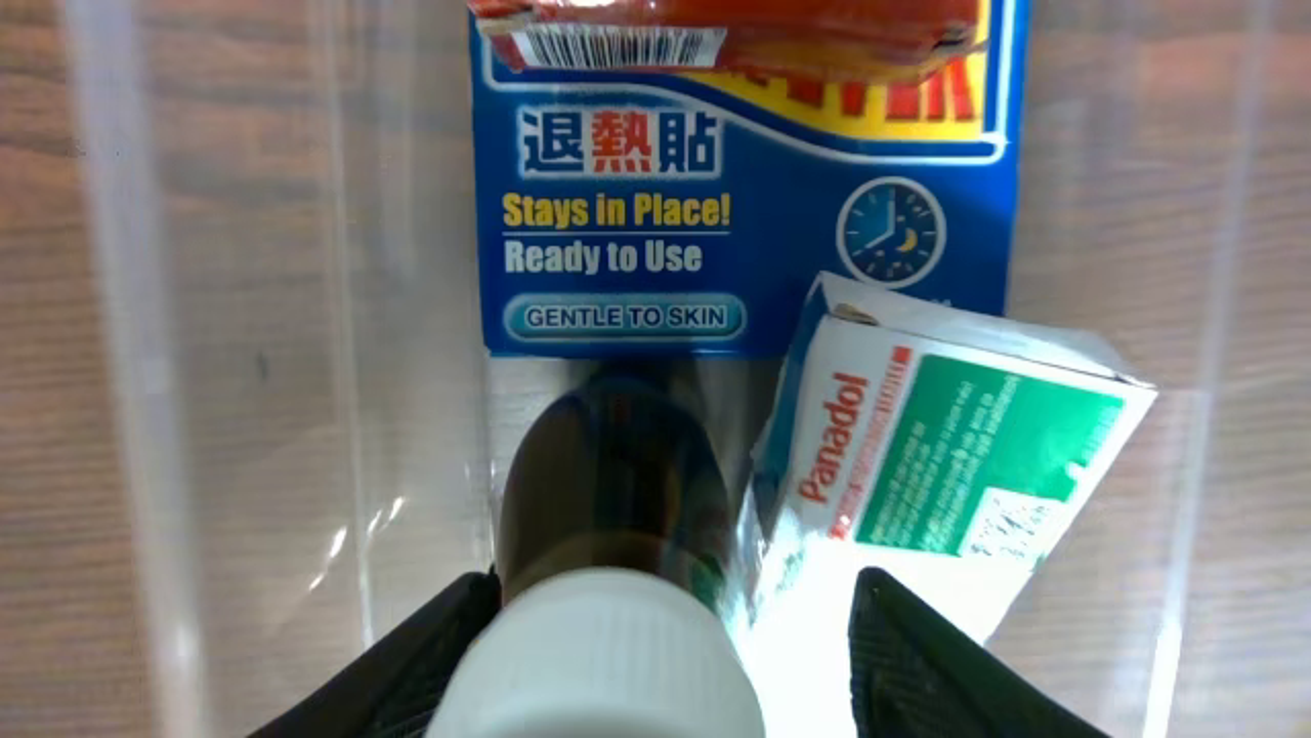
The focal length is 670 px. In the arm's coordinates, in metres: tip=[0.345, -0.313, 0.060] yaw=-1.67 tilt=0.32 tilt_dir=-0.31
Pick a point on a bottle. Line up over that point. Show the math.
Bottle: pixel (603, 657)
Spot straight below the gripper: (635, 469)
Error right in the picture: about -0.007 m
Error up in the picture: about 0.012 m (measured in the arm's xy plane; from this camera angle, the point appears below the landing spot)
Picture right, in the arm's axes = (cos(yaw), sin(yaw)) = (cos(-1.67), sin(-1.67)) = (-0.099, -0.995)
Picture up, in the arm's axes = (-sin(yaw), cos(yaw)) = (0.995, -0.099)
Move = error right * picture right + error up * picture up = -0.007 * (-0.099, -0.995) + 0.012 * (0.995, -0.099) = (0.013, 0.006) m
New position = tip + move = (0.345, -0.313) + (0.013, 0.006) = (0.358, -0.307) m
Length of the move = sqrt(0.013^2 + 0.006^2) = 0.014 m
Already lined up (within 0.02 m)? 0.014 < 0.02, so yes
